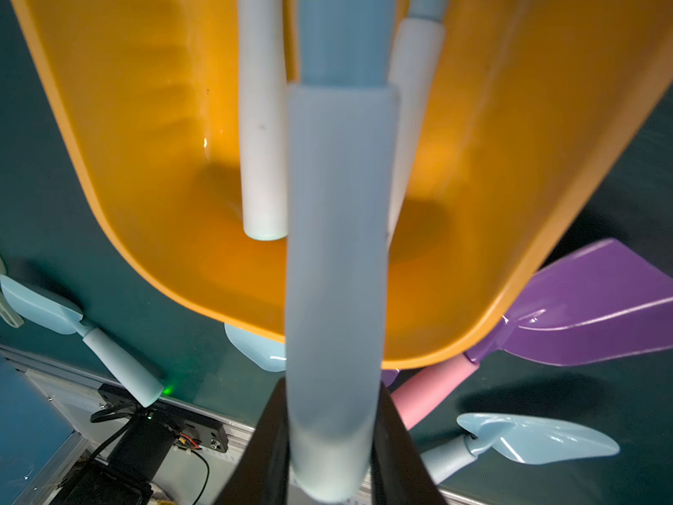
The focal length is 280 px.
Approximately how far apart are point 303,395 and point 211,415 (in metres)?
0.375

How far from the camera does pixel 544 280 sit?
146mm

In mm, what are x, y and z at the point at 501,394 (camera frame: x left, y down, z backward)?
(-117, 94, -216)

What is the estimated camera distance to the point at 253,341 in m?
0.226

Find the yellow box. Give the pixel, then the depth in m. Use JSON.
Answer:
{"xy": [133, 197], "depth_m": 0.113}

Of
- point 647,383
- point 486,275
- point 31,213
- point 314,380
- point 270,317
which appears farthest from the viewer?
point 31,213

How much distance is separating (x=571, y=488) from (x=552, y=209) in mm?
300

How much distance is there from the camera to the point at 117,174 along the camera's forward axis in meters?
0.107

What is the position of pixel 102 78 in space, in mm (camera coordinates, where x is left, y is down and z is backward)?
(84, -58, -93)

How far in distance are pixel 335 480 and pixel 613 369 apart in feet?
0.669

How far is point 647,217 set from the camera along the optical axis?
133 millimetres

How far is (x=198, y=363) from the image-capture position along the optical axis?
295 millimetres

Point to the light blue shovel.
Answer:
[335, 262]

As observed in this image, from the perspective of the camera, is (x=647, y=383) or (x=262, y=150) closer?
(x=262, y=150)

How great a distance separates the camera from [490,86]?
0.113 m

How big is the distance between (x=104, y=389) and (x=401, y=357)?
466mm

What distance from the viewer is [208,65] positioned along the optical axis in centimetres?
12.9

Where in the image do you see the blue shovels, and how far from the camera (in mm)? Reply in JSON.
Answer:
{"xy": [263, 131], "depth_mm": 117}

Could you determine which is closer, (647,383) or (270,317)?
(270,317)

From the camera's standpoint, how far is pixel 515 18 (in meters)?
0.101
